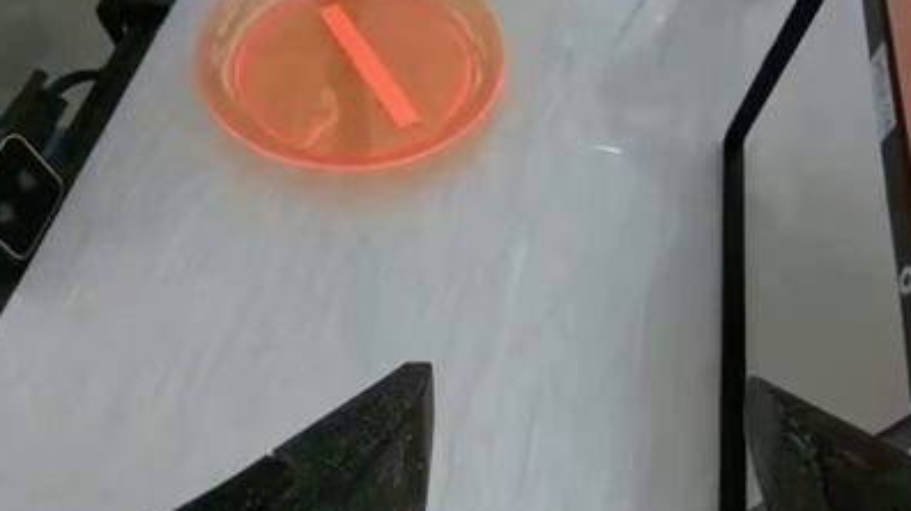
- In image terms, is the orange plate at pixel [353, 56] left of the end effector?
- Yep
- What distance along the pointing axis separates the jaws from the orange plate? I need it in cm.
- 30.7 cm
- Give the up/down error between the gripper's forward axis and the orange plate, measured in the wrist camera view. I need it in cm.
- Up by 2.0 cm
